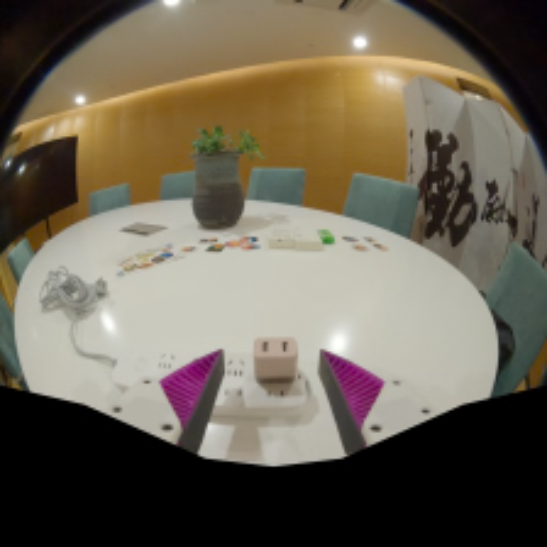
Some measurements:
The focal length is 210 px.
In the comparison between the surface at (101, 304) and the surface at (159, 355), the closer to the camera is the surface at (159, 355).
In camera coordinates, the surface at (145, 186) has a depth of 2.714 metres.
Between the surface at (394, 367) and the surface at (159, 255), the one lying at greater depth is the surface at (159, 255).
Seen from the camera, the surface at (377, 145) lies at a depth of 1.912 metres.
